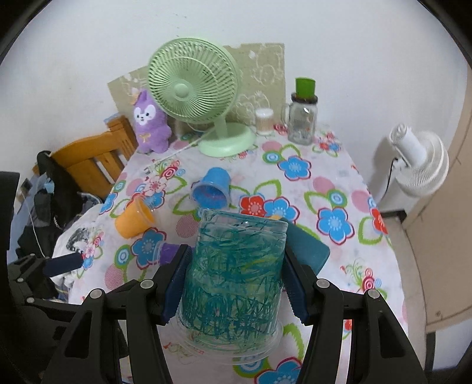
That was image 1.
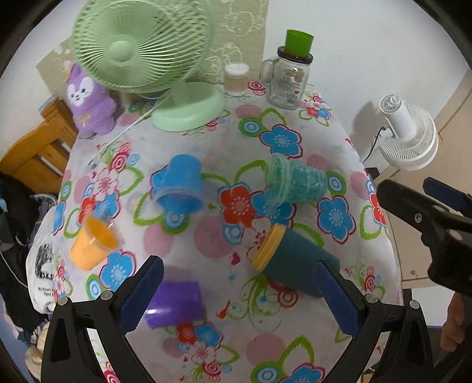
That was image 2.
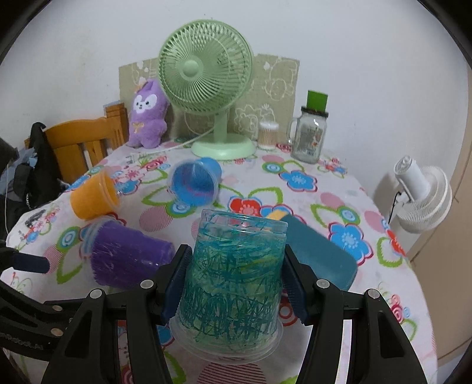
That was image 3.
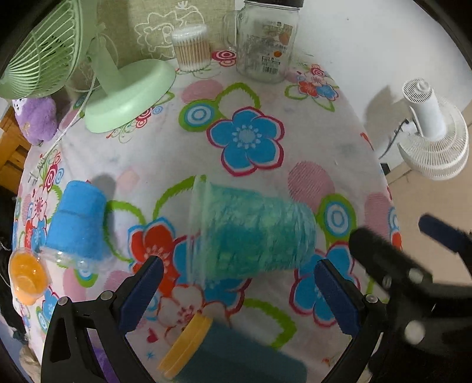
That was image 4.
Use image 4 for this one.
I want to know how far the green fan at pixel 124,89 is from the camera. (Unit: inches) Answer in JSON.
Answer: {"result_in": 7.6}
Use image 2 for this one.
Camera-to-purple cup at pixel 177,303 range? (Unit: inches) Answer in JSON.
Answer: {"result_in": 6.9}
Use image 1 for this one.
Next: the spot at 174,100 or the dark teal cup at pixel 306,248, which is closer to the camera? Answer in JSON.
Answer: {"result": "dark teal cup at pixel 306,248"}
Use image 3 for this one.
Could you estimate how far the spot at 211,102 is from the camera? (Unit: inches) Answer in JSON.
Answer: {"result_in": 12.7}
